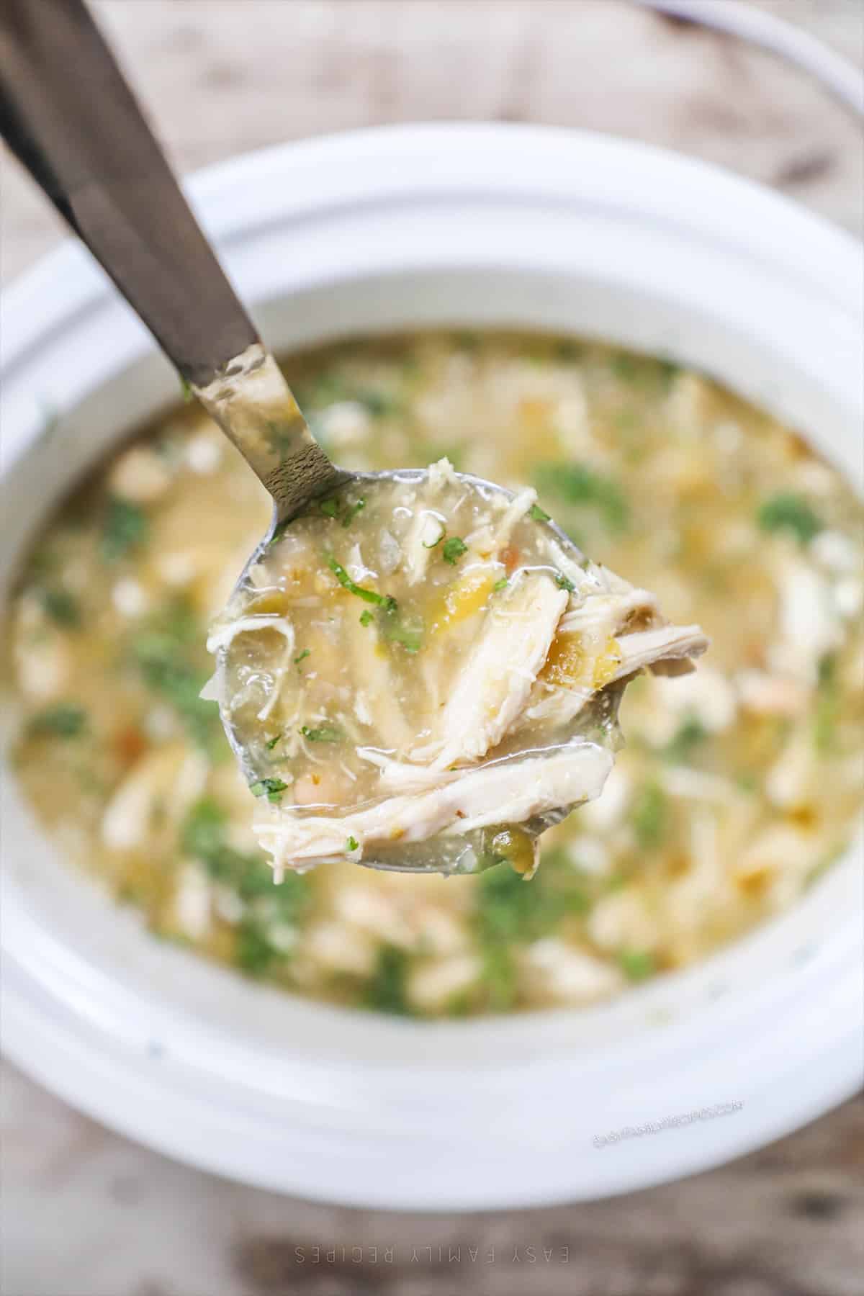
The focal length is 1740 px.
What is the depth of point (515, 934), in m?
0.477
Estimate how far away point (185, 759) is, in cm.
47.5
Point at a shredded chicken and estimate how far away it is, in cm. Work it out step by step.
Position in the image: (442, 808)
Edge pixels: (266, 849), (610, 766)
Apparent size = sqrt((610 - 266)^2 + (849 - 766)^2) = 354 px
True size ≈ 7.2 cm
Depth = focal length * true size / apparent size = 1740 * 7.2 / 354 = 35.4 cm
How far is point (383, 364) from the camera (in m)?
0.470
